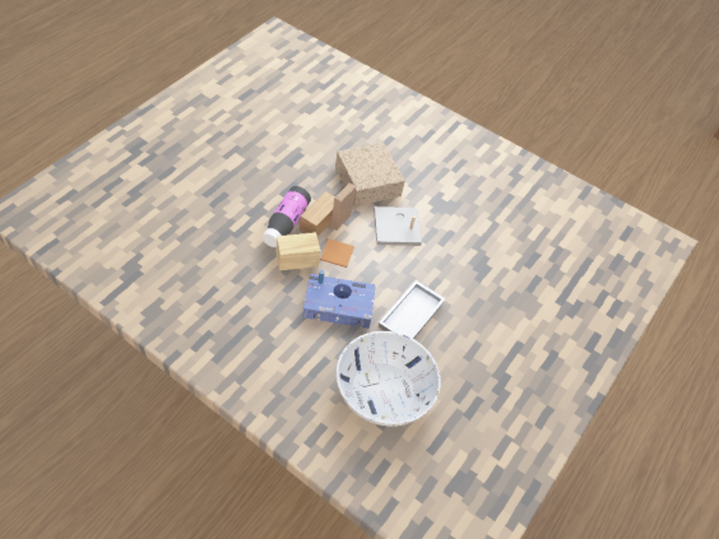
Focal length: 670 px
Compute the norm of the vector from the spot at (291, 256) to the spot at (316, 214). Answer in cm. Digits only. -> 10.0
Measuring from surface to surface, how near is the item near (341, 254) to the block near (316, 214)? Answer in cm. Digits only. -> 1.8
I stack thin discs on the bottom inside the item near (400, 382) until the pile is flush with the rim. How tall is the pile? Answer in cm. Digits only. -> 4.7
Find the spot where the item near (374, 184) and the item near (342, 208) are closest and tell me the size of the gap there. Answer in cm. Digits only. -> 2.1
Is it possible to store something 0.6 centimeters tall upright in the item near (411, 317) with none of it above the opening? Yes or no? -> yes
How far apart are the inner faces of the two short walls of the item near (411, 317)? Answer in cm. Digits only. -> 9.8
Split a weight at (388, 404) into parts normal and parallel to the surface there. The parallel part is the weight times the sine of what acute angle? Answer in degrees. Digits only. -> 0
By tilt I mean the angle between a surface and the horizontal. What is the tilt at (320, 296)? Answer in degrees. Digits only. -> 0
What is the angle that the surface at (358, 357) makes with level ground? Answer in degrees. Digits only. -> 55
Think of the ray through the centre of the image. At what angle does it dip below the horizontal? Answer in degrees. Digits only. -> 52
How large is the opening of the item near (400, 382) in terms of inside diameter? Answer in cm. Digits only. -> 14.2
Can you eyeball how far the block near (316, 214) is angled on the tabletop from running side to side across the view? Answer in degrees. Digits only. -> 56
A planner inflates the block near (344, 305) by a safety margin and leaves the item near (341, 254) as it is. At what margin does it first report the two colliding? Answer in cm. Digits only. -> 4.4
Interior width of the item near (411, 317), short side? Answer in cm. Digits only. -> 4.8
